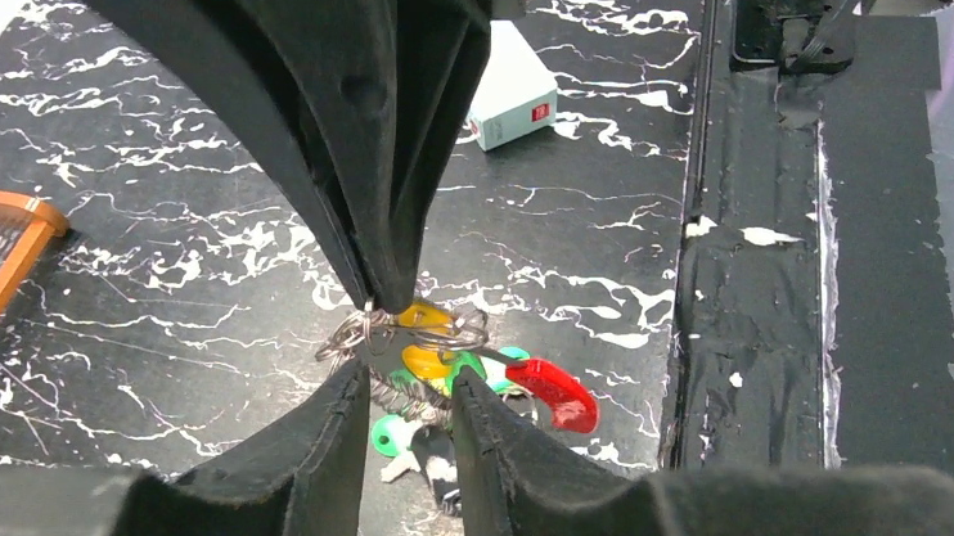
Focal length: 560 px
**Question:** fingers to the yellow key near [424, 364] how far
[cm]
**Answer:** Roughly 2.3 cm.

